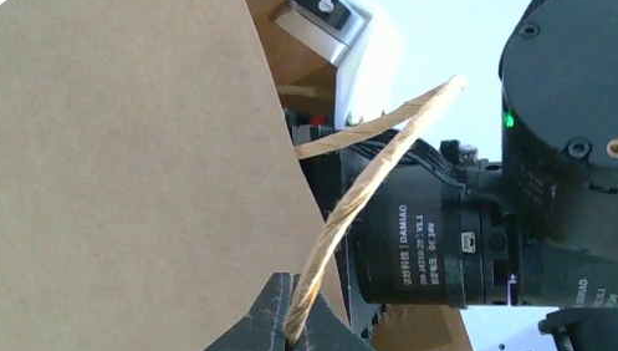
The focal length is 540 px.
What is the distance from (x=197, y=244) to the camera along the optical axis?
0.17 m

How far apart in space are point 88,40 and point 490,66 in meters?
0.68

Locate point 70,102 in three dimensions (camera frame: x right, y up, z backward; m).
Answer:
(-0.085, 0.026, -0.189)

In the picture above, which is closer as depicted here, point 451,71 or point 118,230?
point 118,230

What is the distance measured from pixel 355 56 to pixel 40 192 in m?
0.13

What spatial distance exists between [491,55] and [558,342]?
0.47 metres

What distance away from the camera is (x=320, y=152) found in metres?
0.19

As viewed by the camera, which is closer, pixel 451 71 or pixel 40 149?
pixel 40 149

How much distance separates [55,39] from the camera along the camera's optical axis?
0.626 ft

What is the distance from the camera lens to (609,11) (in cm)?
12.7

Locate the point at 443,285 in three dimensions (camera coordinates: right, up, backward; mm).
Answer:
(48, -40, -190)

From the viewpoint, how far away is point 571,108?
0.12 meters

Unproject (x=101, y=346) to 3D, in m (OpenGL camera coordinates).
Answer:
(-0.075, -0.062, -0.188)

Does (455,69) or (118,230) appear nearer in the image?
(118,230)

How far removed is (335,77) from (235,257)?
85 mm

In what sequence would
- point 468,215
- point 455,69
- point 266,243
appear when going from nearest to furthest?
point 266,243, point 468,215, point 455,69

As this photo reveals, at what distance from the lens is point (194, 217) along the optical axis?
17.1cm

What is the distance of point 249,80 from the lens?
164 millimetres

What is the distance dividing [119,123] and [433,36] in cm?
67.8

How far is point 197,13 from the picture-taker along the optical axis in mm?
167

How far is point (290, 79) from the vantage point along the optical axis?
0.22 meters

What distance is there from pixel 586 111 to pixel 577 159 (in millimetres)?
11

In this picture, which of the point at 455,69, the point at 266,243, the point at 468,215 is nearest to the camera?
the point at 266,243
